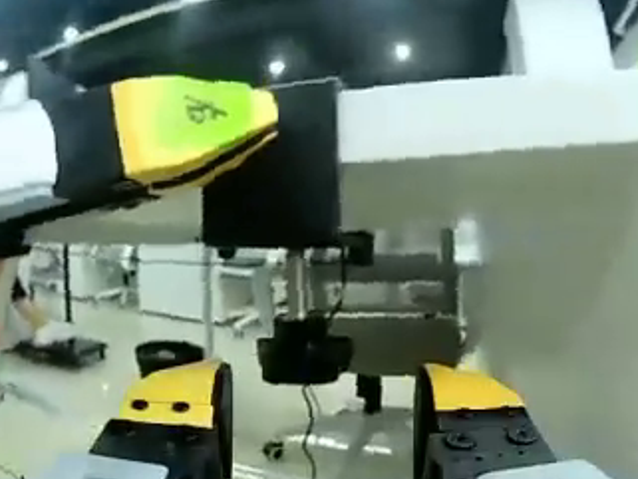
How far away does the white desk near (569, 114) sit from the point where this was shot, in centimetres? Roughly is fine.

11 centimetres

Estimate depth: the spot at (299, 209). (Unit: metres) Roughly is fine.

0.13 metres

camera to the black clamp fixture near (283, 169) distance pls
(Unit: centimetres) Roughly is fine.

13 centimetres

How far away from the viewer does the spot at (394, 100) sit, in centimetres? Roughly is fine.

12 centimetres

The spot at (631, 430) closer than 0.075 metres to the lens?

nope

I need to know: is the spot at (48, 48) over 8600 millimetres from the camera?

nope

